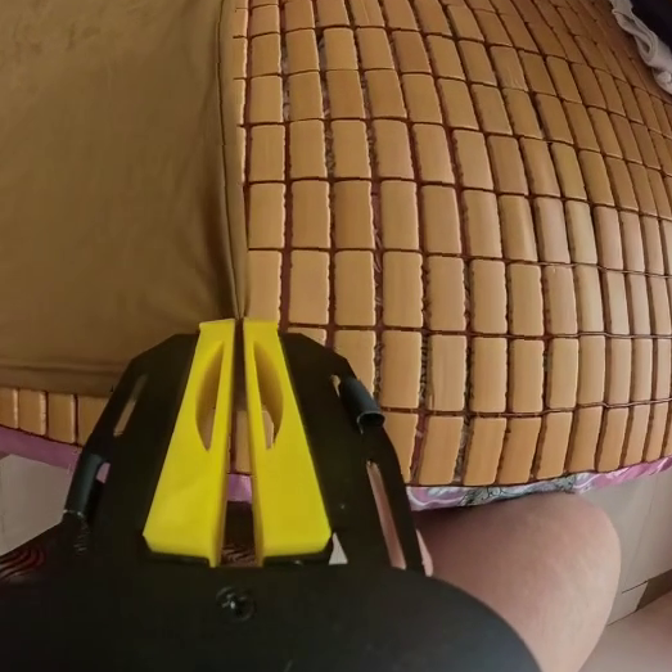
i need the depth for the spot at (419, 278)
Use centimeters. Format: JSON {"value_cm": 18.3}
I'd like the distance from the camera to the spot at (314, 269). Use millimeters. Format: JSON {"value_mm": 181}
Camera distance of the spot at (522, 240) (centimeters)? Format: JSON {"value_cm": 19.0}
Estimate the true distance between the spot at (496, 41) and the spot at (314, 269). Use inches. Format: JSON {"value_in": 8.5}
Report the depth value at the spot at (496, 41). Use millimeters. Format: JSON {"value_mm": 198}
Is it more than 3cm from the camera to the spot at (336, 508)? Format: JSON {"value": true}
